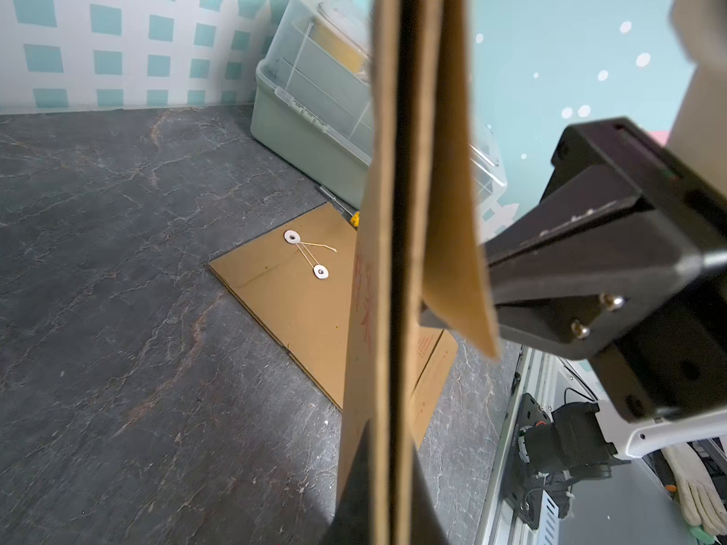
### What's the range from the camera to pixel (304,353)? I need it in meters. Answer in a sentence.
It's 0.390 meters away.

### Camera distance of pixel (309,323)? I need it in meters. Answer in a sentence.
I'd say 0.415 meters.

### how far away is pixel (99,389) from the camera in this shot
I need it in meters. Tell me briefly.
Depth: 0.282 meters.

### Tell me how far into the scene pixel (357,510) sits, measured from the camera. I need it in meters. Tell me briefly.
Somewhere near 0.063 meters.

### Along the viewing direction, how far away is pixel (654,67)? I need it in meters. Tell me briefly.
0.447 meters, roughly.

